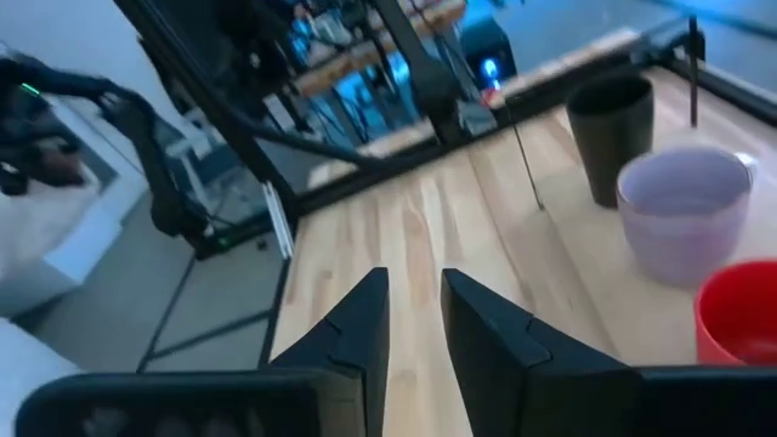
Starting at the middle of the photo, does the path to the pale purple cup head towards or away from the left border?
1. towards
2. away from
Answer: 2
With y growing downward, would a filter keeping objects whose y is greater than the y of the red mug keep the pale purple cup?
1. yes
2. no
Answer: 2
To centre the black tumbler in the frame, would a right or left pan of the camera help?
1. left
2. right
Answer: 2
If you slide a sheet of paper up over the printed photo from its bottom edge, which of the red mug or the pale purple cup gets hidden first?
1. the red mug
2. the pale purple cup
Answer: 1
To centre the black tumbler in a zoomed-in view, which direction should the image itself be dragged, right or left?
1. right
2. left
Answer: 2
